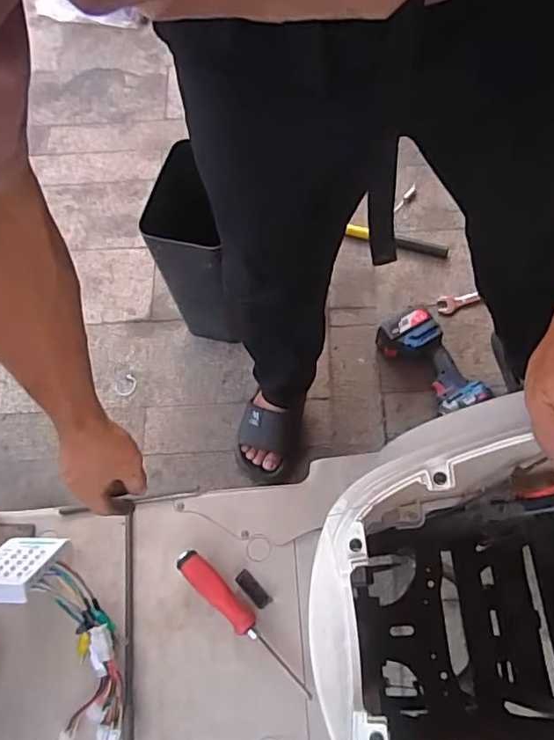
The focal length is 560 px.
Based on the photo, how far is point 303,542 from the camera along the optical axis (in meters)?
0.666

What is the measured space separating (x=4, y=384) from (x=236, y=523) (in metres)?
0.693

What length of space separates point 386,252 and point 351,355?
0.480 metres

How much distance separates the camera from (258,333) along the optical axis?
35.33 inches

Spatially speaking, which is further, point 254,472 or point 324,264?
point 254,472

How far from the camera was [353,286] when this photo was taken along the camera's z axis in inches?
47.74

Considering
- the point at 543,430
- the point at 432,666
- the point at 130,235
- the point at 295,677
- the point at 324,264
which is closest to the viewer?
the point at 543,430

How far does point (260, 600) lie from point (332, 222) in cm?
46.5

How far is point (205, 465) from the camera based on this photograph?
1065 millimetres

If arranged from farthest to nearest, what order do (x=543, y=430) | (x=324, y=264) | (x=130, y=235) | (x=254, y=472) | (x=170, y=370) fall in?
(x=130, y=235)
(x=170, y=370)
(x=254, y=472)
(x=324, y=264)
(x=543, y=430)

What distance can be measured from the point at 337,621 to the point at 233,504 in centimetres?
28.9

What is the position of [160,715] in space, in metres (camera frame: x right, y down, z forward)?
(-0.128, 0.382, 0.605)

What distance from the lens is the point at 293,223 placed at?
699 millimetres

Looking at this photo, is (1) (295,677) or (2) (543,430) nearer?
(2) (543,430)

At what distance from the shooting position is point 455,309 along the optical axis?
1.179 meters

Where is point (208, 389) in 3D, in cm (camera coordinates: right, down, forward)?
(-13.4, 4.1, 113.4)

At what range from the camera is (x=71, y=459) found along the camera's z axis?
0.517 m

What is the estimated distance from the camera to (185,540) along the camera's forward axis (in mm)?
685

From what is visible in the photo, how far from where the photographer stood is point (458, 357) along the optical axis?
45.27 inches

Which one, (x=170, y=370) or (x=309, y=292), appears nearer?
(x=309, y=292)

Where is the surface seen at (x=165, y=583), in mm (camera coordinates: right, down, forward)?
(-132, 256, 664)

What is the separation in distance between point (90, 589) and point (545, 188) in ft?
2.224

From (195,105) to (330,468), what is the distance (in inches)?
17.00
